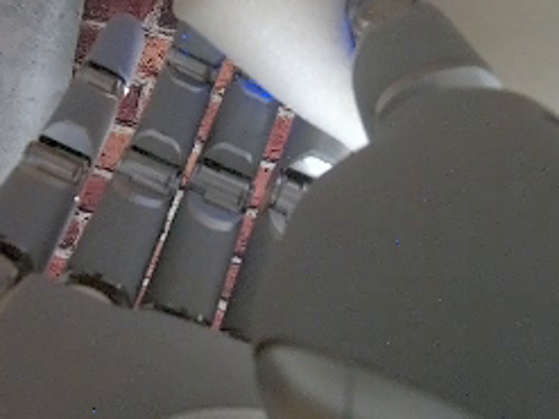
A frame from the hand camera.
Is the point at [164, 41] farther from the camera than the point at [53, 89], or is it the other way around?
Options: the point at [164, 41] | the point at [53, 89]
the point at [53, 89]

What distance separates the point at [53, 89] from the point at [16, 87]?
Options: 3.7in | 16.0in | 6.0in | 9.8in
3.7in

From where this photo was taken, how far away is the point at [164, 30]?
Options: 41.9in | 19.3in | 28.5in
28.5in

Straight-line distance, the point at [164, 30] to the point at [26, 41]?
Options: 5.8in | 9.2in
9.2in

How far is the point at [164, 41] from the point at [145, 80]?
Options: 13.9in | 2.3in | 7.7in | 4.2in
2.3in

What is the depth value of the point at [26, 41]?
Options: 45.6in | 19.1in | 29.5in | 12.4in
29.5in

What depth would a depth sensor at the camera report for the point at [16, 87]?
Options: 20.9in | 29.6in | 14.8in
29.6in

